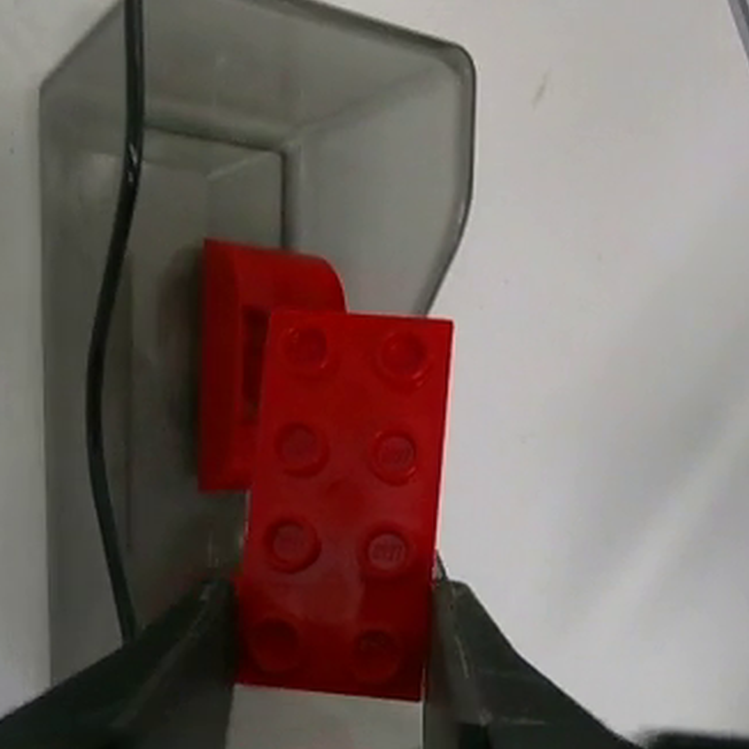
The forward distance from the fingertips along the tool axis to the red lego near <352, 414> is 2.3 cm.
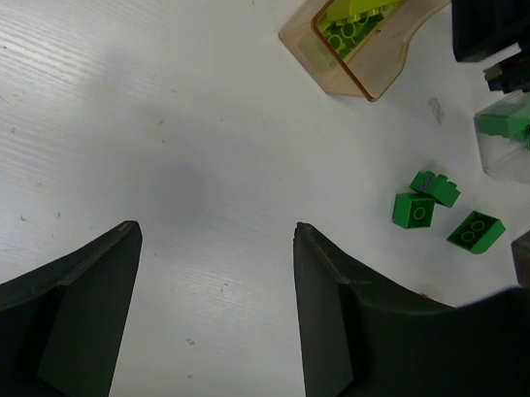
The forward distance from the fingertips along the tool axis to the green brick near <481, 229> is 14.9 cm.
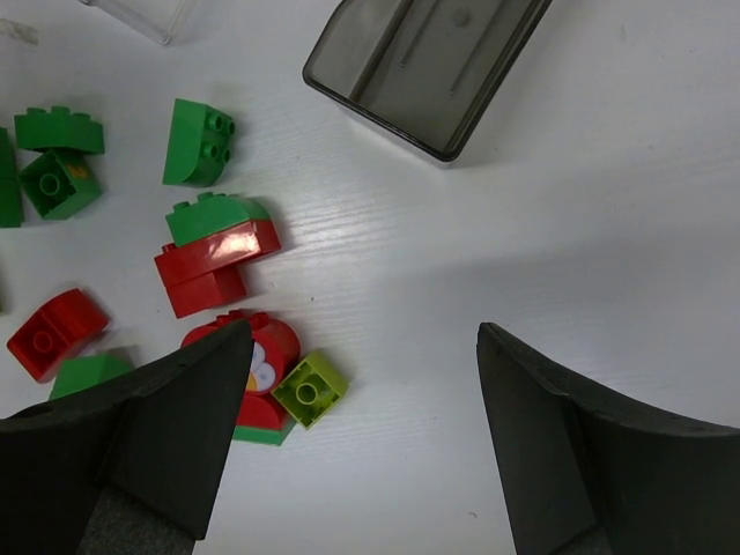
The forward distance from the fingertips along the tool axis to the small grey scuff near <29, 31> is 21.9 cm.
